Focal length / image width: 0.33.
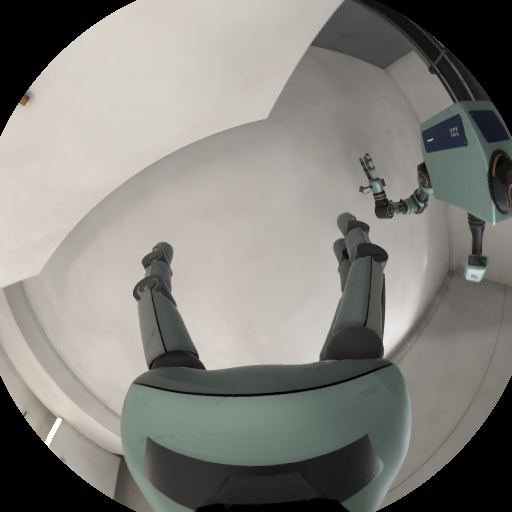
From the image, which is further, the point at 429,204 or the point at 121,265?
the point at 429,204

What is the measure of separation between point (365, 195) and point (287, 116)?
60.0 cm

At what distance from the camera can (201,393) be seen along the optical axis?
0.03 metres

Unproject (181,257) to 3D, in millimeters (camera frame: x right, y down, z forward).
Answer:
(-295, 6, 630)

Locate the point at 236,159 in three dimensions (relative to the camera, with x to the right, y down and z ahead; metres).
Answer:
(-0.080, -0.397, 0.622)

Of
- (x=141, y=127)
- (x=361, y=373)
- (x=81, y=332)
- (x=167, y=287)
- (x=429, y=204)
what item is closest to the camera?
(x=361, y=373)

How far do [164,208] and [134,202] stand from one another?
0.15 meters

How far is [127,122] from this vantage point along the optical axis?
19.8 cm

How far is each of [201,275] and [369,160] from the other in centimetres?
79.1

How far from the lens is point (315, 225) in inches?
29.01

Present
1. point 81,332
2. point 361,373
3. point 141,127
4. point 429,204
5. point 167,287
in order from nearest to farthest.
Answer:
point 361,373, point 167,287, point 141,127, point 81,332, point 429,204

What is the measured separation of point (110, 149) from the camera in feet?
0.76

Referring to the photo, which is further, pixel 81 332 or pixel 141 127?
pixel 81 332

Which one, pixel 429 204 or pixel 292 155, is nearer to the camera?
pixel 292 155

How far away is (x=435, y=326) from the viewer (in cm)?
100.7

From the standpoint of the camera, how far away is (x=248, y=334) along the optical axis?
739 mm

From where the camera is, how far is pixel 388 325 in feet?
3.35

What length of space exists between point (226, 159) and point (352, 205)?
0.66 metres

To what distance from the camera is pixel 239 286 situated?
698mm

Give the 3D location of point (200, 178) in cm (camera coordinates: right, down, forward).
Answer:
(-22.0, -30.7, 60.3)

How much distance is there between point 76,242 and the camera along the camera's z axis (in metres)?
0.49

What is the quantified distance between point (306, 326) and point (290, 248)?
1.383 ft

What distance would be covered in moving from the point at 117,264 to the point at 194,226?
0.40m
